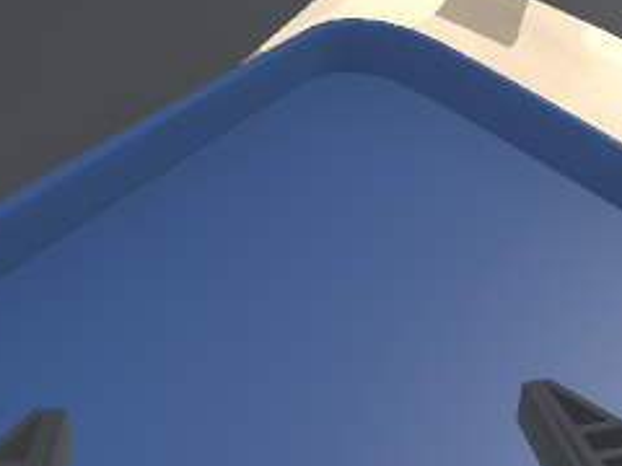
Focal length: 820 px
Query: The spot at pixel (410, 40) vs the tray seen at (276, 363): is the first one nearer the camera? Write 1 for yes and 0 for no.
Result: 0
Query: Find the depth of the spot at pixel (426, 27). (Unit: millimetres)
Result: I'd say 307 millimetres.
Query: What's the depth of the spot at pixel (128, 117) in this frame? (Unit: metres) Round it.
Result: 0.22 metres from the camera.
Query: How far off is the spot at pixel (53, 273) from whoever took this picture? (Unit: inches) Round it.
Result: Roughly 7 inches from the viewpoint.
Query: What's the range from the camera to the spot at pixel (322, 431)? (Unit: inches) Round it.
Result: 6 inches, roughly.
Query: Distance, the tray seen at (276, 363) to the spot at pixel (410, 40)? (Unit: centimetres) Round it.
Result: About 13 centimetres apart.
